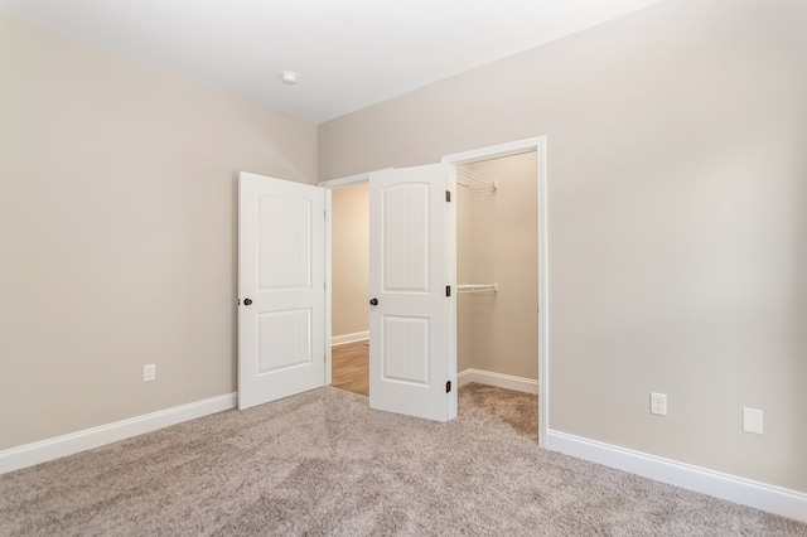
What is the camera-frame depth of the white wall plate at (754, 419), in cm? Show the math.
Edges: (752, 408), (752, 433)
Physical span parallel to the image plane ≈ 12.8 cm
Span in the image = 433 - 408 = 25 px
Focal length ≈ 380 px
Distance from the camera = focal length × physical span / span in the image = 380 × 12.8 / 25 = 194.6 cm
